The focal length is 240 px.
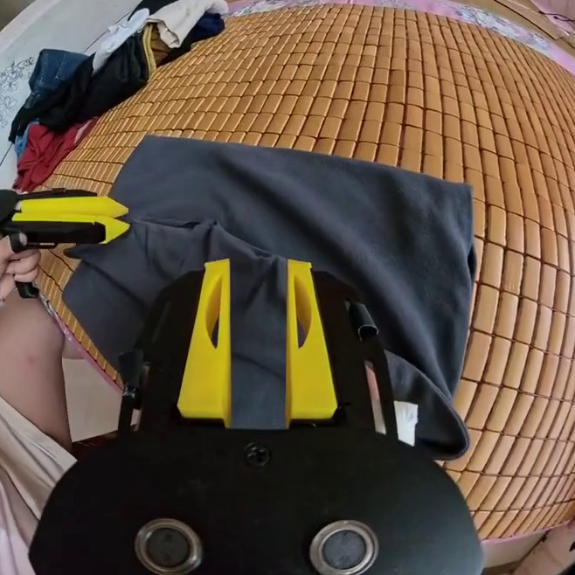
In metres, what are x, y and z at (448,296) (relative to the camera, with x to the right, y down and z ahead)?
(0.117, 0.009, 0.159)

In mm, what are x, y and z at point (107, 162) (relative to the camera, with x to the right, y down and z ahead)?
(-301, -207, 303)

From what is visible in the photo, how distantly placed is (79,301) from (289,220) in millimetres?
282

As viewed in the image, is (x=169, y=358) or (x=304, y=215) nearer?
(x=169, y=358)

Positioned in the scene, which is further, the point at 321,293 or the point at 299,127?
the point at 299,127

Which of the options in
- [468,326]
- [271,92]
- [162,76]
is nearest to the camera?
[468,326]

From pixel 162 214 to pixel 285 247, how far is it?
144 millimetres

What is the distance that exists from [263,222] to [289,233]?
0.027 metres

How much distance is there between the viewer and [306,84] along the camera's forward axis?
250mm

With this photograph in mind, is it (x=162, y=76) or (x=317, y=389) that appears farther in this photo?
(x=162, y=76)

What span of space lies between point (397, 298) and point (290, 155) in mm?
161

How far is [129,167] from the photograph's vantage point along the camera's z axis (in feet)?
0.862

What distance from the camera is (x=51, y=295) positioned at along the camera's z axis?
0.274 meters

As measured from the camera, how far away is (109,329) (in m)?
0.223

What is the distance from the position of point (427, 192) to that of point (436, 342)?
113 mm

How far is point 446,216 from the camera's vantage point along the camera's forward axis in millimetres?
162

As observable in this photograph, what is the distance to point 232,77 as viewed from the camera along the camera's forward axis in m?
0.284

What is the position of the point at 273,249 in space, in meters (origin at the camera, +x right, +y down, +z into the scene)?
(-0.011, -0.031, 0.201)

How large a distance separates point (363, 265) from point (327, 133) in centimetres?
15.1

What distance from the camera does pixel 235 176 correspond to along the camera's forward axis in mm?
222

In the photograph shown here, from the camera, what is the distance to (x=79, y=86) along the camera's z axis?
11.54 inches

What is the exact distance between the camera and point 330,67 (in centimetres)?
24.4

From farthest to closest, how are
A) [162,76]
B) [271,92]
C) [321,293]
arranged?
[162,76] > [271,92] > [321,293]
